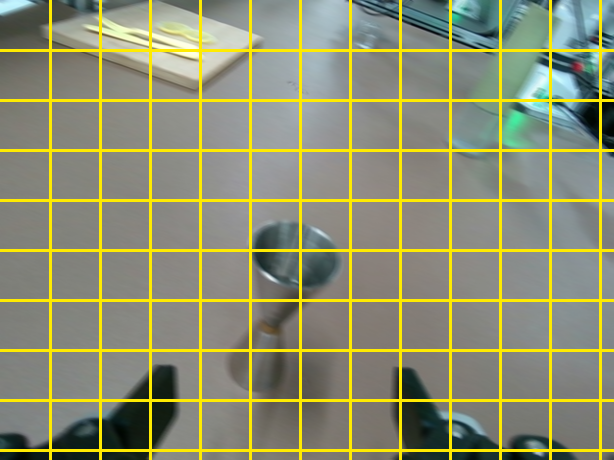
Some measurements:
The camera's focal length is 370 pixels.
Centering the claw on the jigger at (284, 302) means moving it 0.3 centimeters left and 2.6 centimeters up.
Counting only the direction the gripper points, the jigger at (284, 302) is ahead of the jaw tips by 2.5 centimeters.
